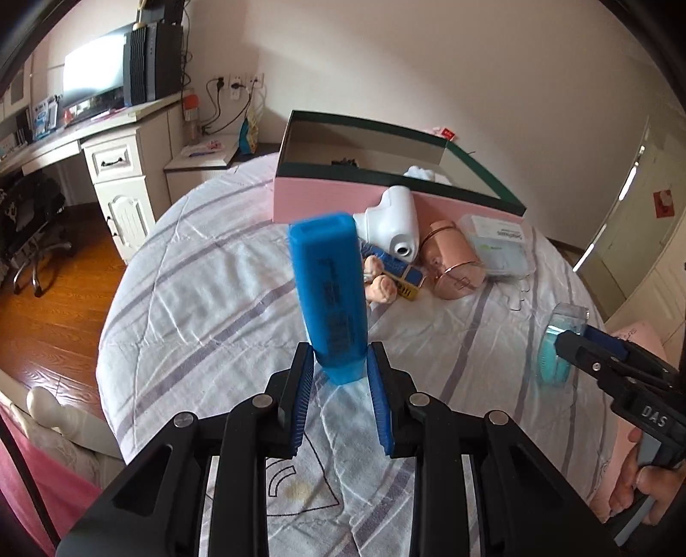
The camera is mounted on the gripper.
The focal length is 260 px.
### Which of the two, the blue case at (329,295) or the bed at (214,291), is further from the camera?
the bed

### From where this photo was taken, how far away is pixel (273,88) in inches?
approx. 39.5in

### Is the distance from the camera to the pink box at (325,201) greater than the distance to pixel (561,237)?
no

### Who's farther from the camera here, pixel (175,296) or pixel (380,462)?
pixel (175,296)

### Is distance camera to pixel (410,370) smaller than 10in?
yes

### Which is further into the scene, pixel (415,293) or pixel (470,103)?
pixel (470,103)

